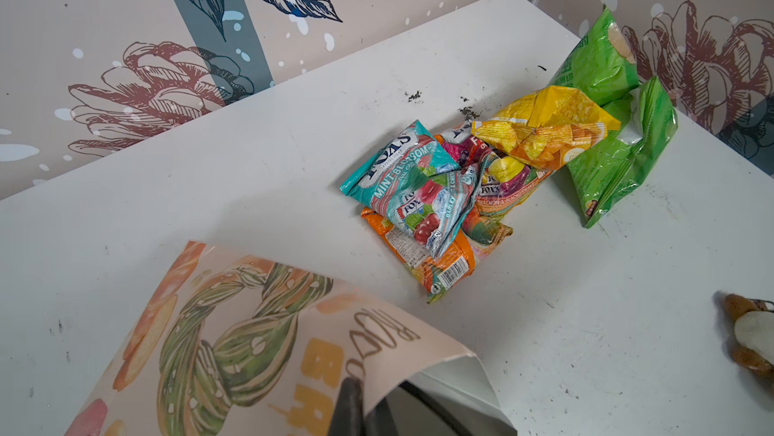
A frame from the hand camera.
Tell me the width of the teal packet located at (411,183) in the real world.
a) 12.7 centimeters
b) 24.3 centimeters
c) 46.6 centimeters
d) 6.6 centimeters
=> a
